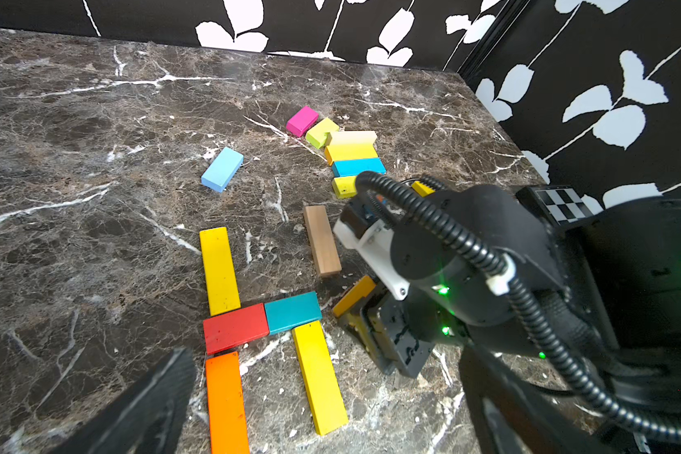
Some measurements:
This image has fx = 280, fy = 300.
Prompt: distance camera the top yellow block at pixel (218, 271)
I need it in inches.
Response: 11.7 inches.

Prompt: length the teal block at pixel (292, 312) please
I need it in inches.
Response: 2.3 inches.

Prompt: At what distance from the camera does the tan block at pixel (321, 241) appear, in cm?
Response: 35.7 centimeters.

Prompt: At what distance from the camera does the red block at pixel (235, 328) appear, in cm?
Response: 27.5 centimeters.

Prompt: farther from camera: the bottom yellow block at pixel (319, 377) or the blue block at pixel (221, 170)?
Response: The blue block.

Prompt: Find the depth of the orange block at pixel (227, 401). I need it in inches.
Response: 9.6 inches.

